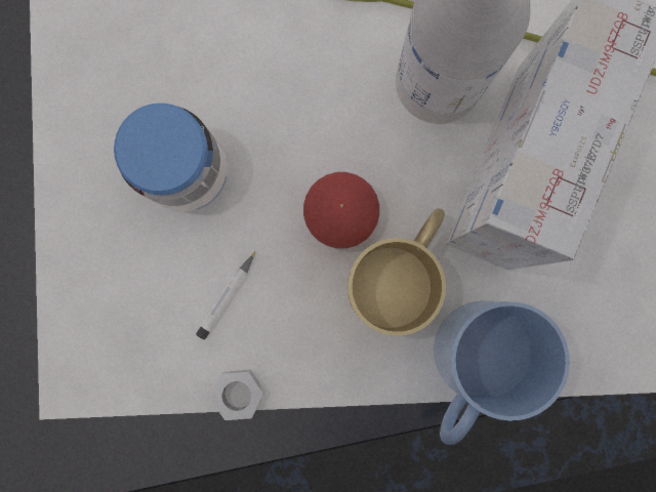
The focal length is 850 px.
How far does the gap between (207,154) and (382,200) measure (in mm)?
169

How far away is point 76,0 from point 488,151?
0.38 metres

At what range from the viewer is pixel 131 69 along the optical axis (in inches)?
29.38

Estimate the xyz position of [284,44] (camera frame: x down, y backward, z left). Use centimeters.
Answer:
(-17.6, -74.6, 3.8)

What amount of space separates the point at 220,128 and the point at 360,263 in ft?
0.55

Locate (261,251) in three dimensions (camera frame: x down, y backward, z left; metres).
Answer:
(0.005, -0.736, 0.057)

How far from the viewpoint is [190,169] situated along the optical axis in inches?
24.72

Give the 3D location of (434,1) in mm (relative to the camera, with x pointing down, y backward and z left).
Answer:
(-153, -534, -66)

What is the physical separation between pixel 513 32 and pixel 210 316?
0.34 metres

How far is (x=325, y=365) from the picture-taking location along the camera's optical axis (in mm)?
729

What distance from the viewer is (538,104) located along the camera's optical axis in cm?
53.2

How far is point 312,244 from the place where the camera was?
0.74 m

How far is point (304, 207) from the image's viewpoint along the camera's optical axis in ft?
2.29

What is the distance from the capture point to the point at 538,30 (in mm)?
744

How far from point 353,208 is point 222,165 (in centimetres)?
11.6

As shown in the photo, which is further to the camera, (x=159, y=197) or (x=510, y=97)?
(x=510, y=97)

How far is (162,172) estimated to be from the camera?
62.8 centimetres

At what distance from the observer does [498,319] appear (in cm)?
72.6

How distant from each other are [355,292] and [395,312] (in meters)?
0.04

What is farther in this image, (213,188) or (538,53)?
(213,188)
